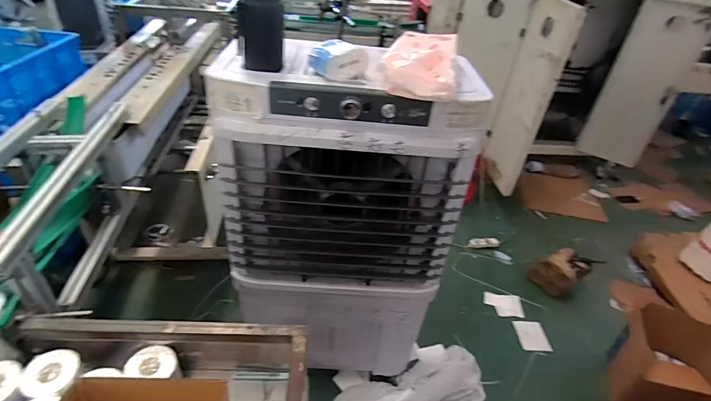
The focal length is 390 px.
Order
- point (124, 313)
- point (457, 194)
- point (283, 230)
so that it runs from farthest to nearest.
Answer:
point (124, 313), point (283, 230), point (457, 194)

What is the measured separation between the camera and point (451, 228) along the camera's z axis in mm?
1164

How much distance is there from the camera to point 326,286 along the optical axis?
1324 mm

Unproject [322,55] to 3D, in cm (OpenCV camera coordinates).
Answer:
(-8.2, -36.0, 97.4)

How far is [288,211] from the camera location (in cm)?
117.1

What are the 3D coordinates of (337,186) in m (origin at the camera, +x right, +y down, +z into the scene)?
(-0.052, -0.040, 1.143)

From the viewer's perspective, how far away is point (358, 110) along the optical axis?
90.5 centimetres

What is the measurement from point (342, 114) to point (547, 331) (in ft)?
6.36

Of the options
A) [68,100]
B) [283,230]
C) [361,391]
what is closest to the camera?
[283,230]

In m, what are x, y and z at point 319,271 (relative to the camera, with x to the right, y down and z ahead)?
(-0.117, 0.231, 1.278)

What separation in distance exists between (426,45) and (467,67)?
13.7cm

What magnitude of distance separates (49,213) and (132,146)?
1.760 feet

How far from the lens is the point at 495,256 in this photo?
8.522 ft

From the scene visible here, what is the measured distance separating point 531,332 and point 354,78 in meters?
1.81

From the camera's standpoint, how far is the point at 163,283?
7.148ft

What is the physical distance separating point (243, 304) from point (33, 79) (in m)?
1.66

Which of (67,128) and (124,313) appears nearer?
(67,128)

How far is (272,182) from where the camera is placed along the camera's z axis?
3.568ft

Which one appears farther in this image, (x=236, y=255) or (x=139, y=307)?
(x=139, y=307)

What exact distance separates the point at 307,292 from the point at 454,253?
1.50 m

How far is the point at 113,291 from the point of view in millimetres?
2115

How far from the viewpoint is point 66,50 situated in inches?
85.85

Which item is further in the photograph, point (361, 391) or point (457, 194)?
point (361, 391)
